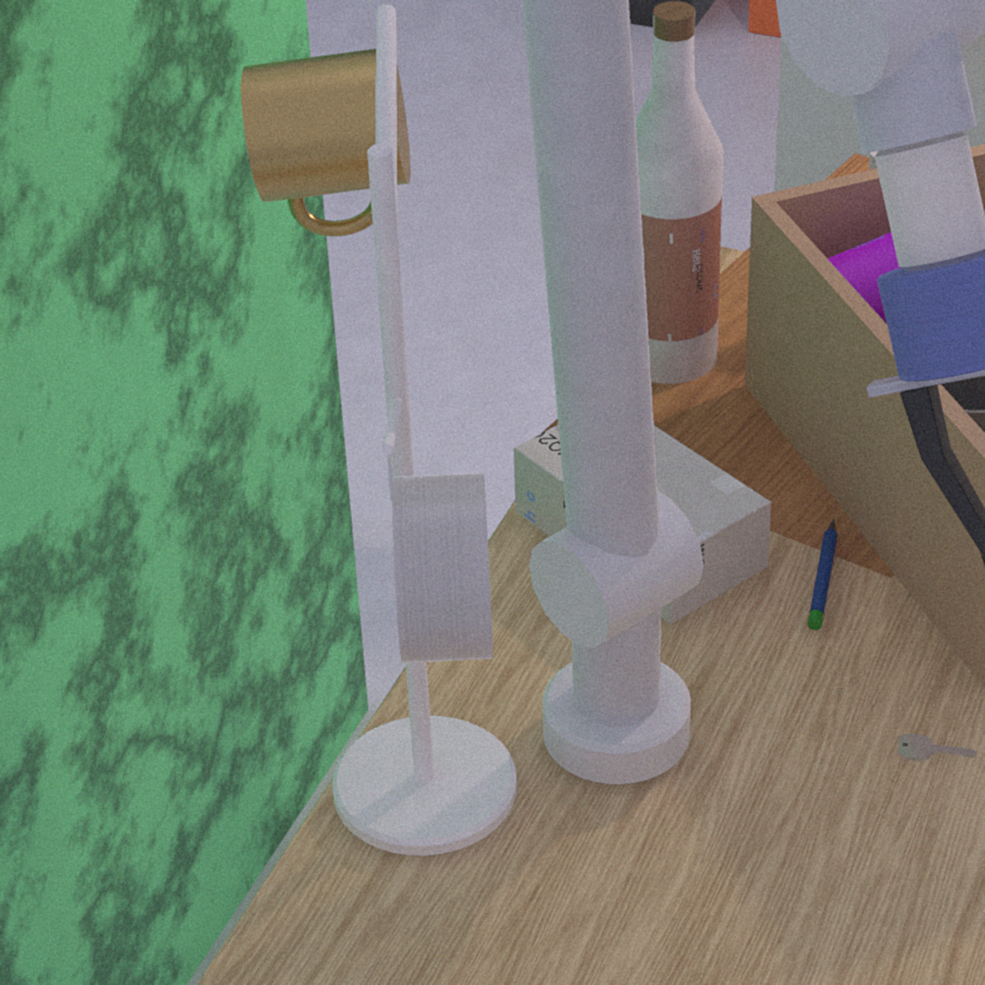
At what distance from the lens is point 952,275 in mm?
1146

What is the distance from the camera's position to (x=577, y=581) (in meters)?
1.451

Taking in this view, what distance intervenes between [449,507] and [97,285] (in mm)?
695

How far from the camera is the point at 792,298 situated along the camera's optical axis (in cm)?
174.8

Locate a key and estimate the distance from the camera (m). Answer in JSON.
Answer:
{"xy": [926, 748], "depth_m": 1.552}

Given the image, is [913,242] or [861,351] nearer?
[913,242]

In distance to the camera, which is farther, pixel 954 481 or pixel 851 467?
pixel 851 467

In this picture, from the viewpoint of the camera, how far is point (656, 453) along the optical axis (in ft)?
5.623

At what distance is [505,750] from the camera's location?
155.0cm

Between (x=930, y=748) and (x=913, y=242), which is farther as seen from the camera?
(x=930, y=748)

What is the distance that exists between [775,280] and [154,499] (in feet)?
1.873

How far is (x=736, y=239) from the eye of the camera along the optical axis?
3.303m

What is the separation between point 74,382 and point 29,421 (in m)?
0.064

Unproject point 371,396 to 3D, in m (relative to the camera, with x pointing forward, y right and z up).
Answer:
(3.042, -0.152, 0.121)

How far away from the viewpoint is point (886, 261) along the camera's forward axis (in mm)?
1740

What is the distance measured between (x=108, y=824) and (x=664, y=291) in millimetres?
677

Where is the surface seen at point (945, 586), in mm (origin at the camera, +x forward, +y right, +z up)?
(1618, 304, -63)

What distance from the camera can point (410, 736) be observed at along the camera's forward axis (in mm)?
1561
